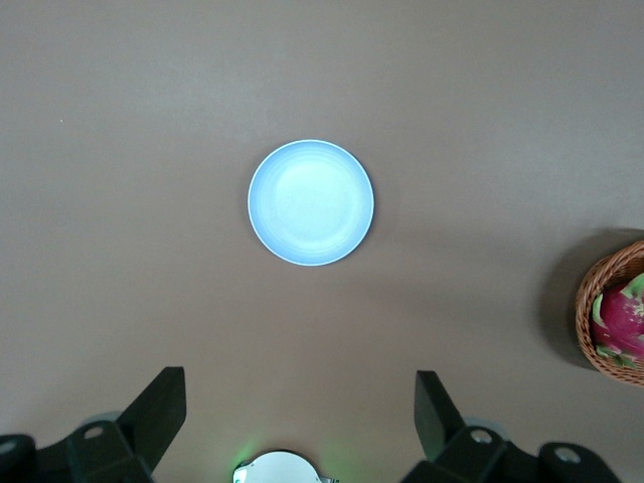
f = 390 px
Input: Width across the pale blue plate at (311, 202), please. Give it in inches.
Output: about 8.0 inches
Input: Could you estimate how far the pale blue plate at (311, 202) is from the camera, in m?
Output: about 0.638 meters
